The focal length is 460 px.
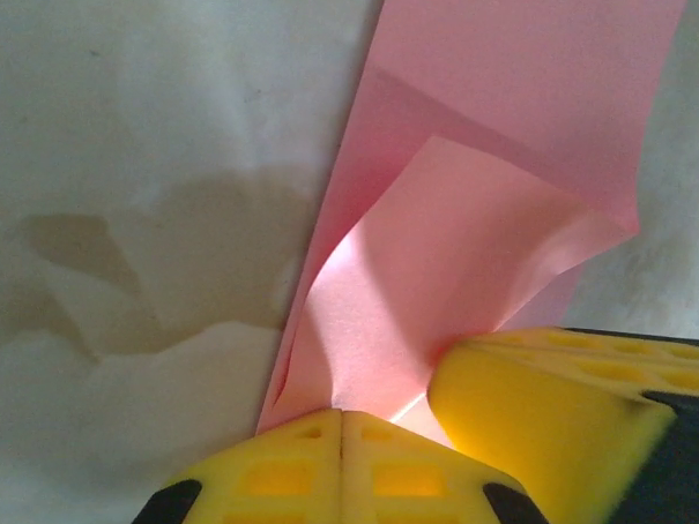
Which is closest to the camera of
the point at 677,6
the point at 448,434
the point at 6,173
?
the point at 6,173

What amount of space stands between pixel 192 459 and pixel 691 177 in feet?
0.627

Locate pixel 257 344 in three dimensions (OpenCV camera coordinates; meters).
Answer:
(-0.016, 0.014, 0.076)

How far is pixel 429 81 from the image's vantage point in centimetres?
8.2

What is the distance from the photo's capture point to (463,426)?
89mm

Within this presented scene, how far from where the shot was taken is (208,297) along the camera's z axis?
0.225 ft

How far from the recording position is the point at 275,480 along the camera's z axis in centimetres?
7.1

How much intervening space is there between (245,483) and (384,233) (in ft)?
0.156

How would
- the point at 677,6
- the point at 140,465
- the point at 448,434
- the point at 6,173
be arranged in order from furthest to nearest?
1. the point at 677,6
2. the point at 448,434
3. the point at 140,465
4. the point at 6,173

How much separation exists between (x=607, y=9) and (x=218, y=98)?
9.8 centimetres

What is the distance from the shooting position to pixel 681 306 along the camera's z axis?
0.688 ft

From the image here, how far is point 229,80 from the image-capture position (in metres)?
0.061

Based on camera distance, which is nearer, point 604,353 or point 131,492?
point 131,492

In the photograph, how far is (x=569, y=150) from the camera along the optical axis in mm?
115

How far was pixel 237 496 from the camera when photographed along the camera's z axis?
59 mm

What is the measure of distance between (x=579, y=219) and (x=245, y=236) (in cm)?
9.6

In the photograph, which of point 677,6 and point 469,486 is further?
point 677,6

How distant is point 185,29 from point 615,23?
10.6 centimetres

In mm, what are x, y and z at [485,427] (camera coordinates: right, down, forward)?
(25, 31, 84)

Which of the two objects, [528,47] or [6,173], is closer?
[6,173]

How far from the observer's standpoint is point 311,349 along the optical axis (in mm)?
83

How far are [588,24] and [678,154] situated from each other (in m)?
0.080

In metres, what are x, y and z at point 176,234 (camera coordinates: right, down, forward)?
(-0.024, -0.004, 0.063)
